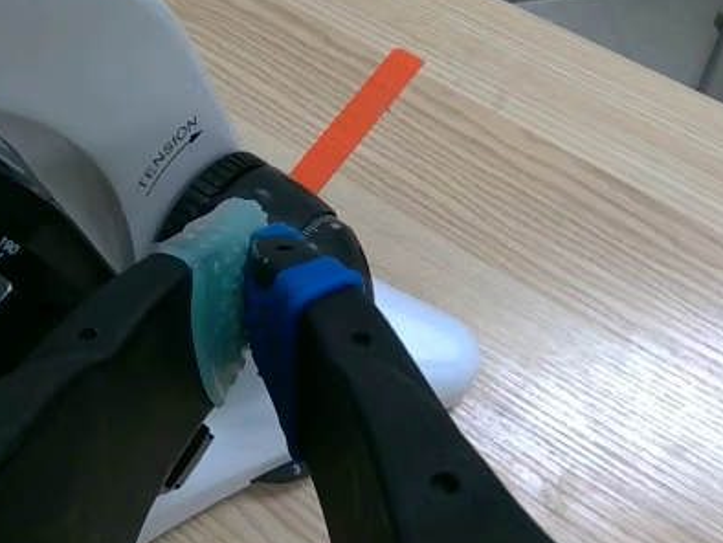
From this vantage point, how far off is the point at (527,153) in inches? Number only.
15.3

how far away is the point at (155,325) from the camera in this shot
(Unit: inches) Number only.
3.8

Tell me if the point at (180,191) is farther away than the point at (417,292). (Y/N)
N

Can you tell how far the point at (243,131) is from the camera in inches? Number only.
15.5

